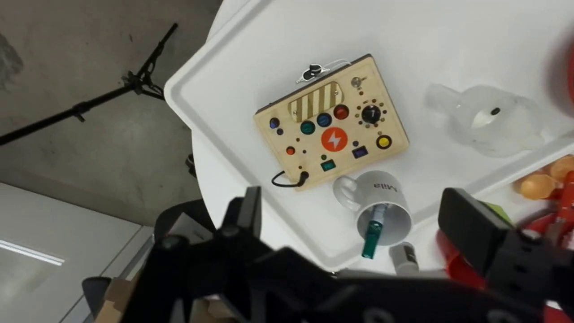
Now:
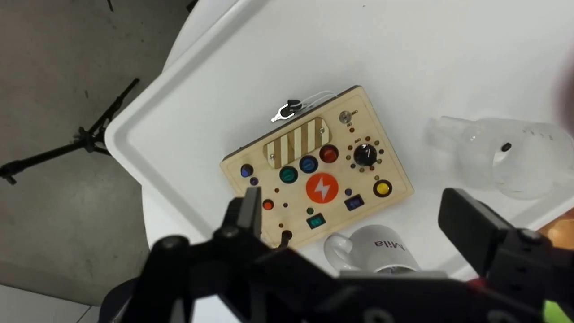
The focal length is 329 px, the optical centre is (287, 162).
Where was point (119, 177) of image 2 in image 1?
[163, 117]
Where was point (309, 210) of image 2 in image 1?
[323, 156]
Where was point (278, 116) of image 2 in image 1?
[301, 79]
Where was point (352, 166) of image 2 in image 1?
[360, 122]
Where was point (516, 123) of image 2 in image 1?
[505, 91]
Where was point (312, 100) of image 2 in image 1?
[330, 66]
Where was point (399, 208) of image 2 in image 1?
[398, 158]
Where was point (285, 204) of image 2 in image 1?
[304, 151]
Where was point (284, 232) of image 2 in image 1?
[302, 173]
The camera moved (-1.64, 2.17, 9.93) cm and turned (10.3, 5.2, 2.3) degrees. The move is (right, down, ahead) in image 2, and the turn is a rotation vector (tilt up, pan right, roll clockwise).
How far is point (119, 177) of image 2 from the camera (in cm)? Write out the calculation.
Same point in image 1: (163, 117)
Lens distortion: small
Corrected for the turn = (163, 117) rotated by (-10.3, -5.2, -2.3) degrees = (128, 182)
Parallax in x = 128 - 119 = 9 px, too small to triangulate
Depth by eye: about 128.6 cm
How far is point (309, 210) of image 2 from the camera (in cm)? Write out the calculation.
Same point in image 1: (323, 156)
Lens distortion: small
Corrected for the turn = (323, 156) rotated by (-10.3, -5.2, -2.3) degrees = (294, 215)
Parallax in x = 294 - 309 = -15 px
Pixels from centre = 294 - 287 = 7 px
Depth = (focal length * move right - pixels from centre * move ahead) / parallax = (329 * (-1.64) - 7 * 9.93) / (-15) = (-539.56 - 69.51) / (-15) = -609.07 / (-15) = 40.6 cm
